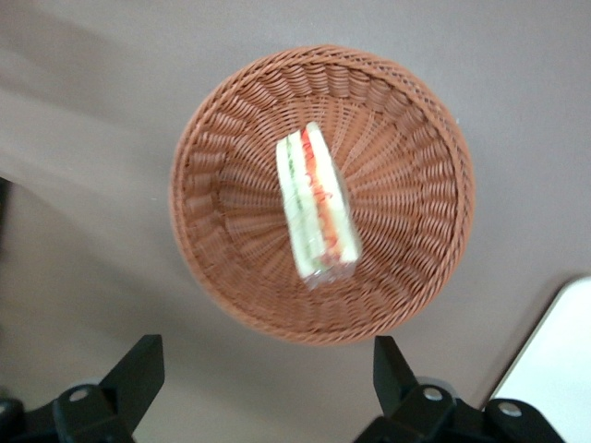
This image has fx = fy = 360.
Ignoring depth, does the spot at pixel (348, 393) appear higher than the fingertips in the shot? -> No.
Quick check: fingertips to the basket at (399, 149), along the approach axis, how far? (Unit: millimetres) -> 219 mm.
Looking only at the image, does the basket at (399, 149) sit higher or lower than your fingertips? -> The basket at (399, 149) is higher in the image.
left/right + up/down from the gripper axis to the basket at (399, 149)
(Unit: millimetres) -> Shift 116 mm right and 95 mm up.
